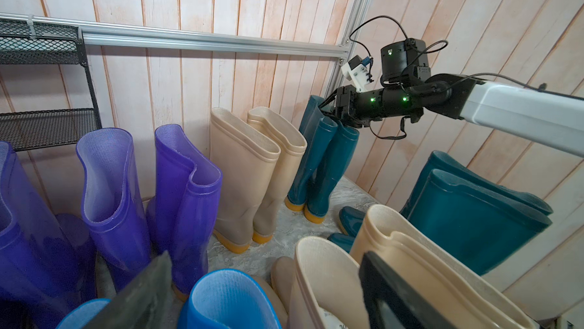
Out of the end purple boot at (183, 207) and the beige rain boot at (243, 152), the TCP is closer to the end purple boot.
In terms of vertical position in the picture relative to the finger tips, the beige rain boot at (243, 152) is further up.
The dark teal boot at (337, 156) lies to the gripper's right.
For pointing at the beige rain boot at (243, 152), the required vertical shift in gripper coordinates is down.
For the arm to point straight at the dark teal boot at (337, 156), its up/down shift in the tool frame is 15.8cm down.
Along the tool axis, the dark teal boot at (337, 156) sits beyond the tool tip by 33.8cm.
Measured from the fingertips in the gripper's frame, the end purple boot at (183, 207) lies 10.4cm to the left, 11.1cm down and 14.8cm forward.
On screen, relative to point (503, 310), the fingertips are higher.
